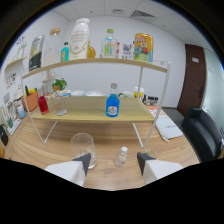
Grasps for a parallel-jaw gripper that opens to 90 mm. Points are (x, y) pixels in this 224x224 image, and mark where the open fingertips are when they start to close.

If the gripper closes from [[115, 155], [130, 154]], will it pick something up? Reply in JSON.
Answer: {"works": true}

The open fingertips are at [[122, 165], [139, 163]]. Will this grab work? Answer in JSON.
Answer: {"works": false, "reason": "misses"}

